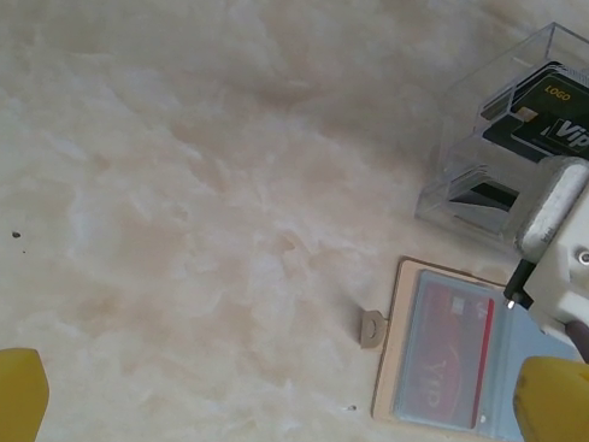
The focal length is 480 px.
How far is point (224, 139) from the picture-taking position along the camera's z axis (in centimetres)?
29.6

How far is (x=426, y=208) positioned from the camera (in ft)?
1.07

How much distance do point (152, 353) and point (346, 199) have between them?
0.15 m

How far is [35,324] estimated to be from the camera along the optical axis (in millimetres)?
253

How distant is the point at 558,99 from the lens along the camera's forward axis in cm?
26.4

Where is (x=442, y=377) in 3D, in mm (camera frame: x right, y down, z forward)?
(96, 101, 314)

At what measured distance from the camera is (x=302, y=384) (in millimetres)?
292

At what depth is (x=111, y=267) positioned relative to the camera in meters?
0.27

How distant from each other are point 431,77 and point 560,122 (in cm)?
10.1

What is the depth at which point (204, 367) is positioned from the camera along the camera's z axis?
27.6 cm

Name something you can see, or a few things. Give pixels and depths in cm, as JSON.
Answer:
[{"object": "pale marbled desk", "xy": [140, 92], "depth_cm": 28.4}, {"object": "holder", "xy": [478, 117], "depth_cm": 30.1}]

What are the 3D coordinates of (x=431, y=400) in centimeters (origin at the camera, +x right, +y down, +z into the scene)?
(8.8, 11.5, 31.0)

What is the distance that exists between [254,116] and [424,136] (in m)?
0.12

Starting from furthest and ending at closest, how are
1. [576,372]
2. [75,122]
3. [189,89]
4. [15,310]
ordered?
[189,89], [75,122], [15,310], [576,372]

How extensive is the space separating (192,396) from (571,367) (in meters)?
0.23

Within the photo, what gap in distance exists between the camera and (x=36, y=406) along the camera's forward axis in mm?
91

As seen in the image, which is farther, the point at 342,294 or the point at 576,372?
the point at 342,294

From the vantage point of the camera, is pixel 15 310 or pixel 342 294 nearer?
pixel 15 310
